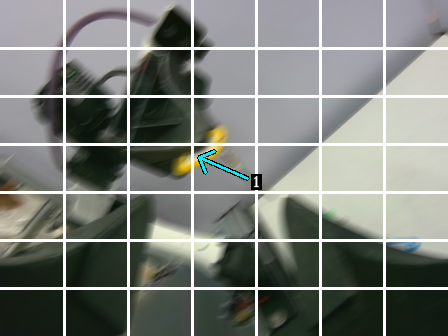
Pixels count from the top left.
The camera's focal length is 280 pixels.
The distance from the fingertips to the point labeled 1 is 4 centimeters.
